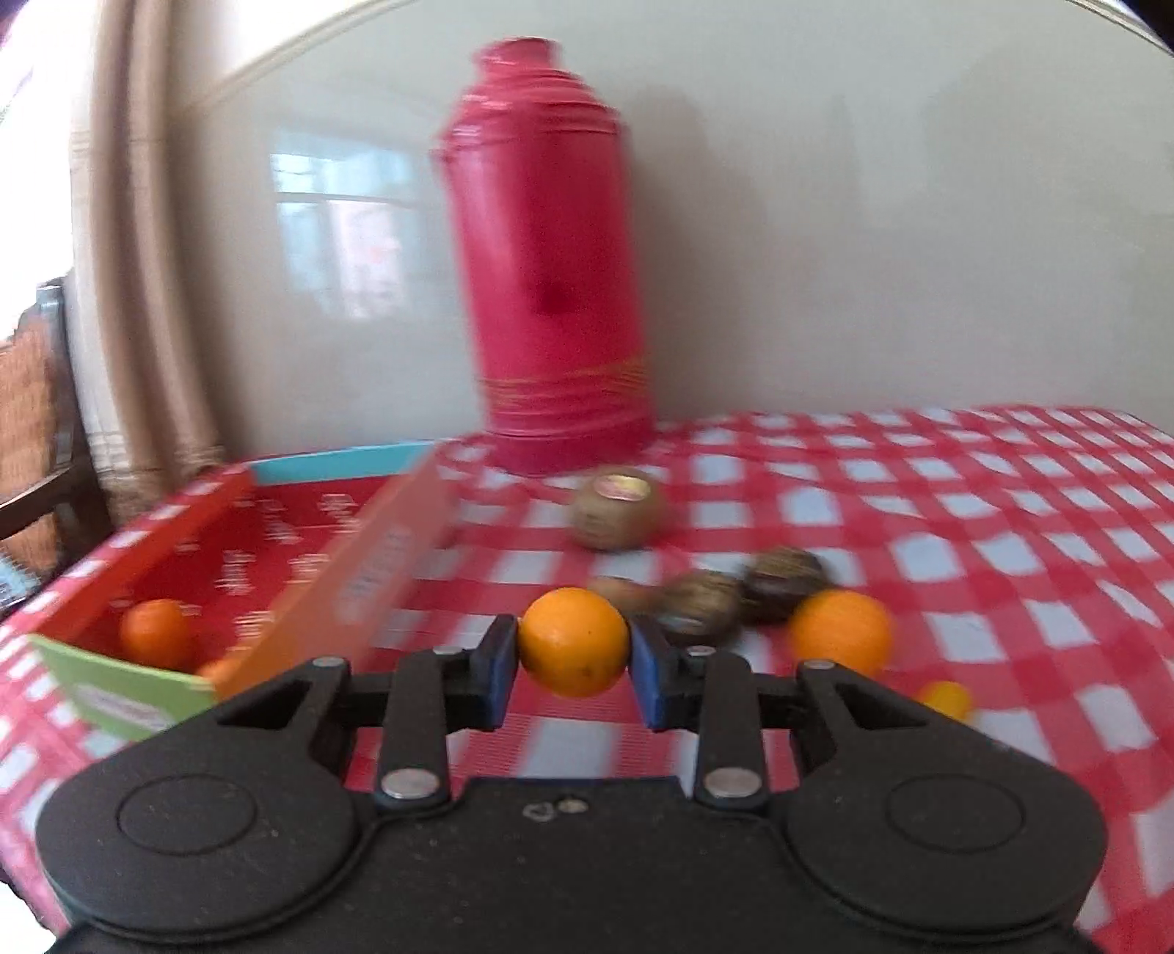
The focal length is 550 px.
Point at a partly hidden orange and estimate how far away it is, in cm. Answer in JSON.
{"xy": [572, 637], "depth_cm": 11.9}
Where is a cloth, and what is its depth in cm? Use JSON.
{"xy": [1012, 538], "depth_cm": 23.5}
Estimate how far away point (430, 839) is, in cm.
4.7
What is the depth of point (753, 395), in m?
0.51
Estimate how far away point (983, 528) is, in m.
0.25
